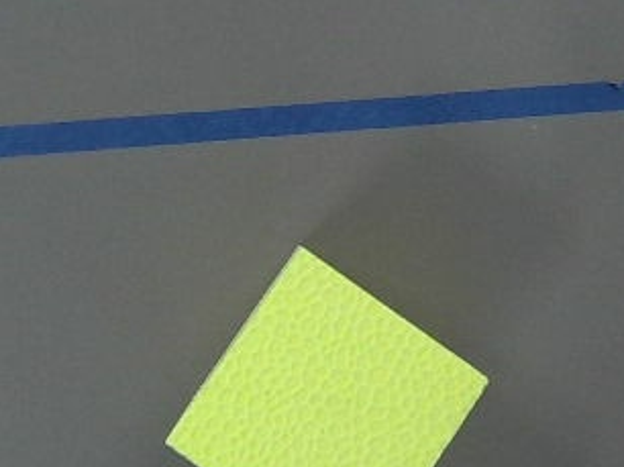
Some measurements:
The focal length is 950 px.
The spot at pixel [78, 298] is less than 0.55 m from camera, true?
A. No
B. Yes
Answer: B.
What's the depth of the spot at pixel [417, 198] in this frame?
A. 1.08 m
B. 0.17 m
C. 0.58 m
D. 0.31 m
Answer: D.
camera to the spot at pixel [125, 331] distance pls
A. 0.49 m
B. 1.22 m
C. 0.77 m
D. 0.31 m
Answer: D.
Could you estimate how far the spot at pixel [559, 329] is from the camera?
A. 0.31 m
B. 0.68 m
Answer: A.
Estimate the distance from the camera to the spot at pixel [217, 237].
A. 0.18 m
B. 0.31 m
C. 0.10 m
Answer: B.
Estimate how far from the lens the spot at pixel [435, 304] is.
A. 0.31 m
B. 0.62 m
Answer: A.
